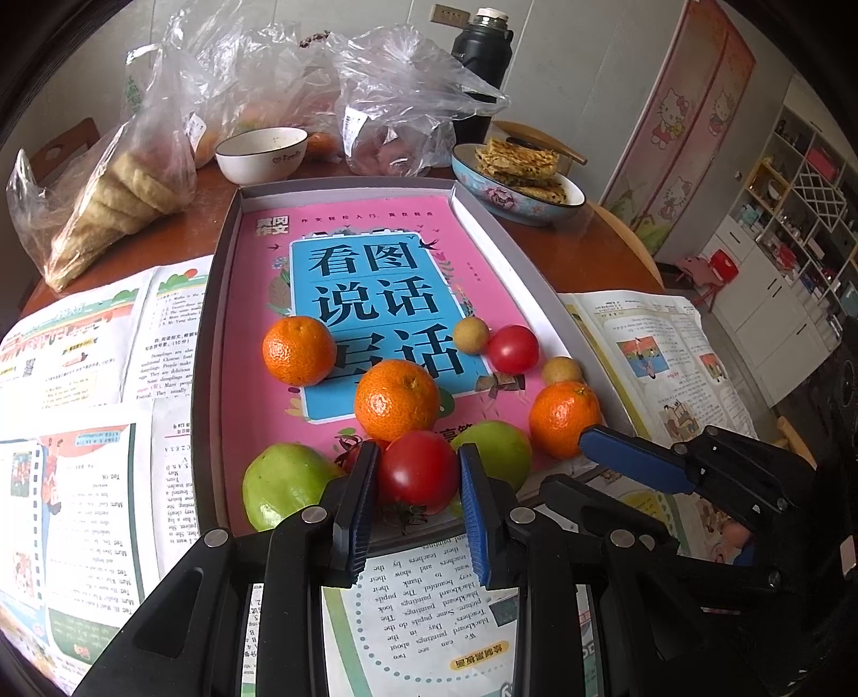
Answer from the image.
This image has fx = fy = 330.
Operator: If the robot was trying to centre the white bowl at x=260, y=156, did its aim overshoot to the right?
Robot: Yes
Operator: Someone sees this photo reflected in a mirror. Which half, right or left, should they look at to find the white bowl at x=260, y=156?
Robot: Right
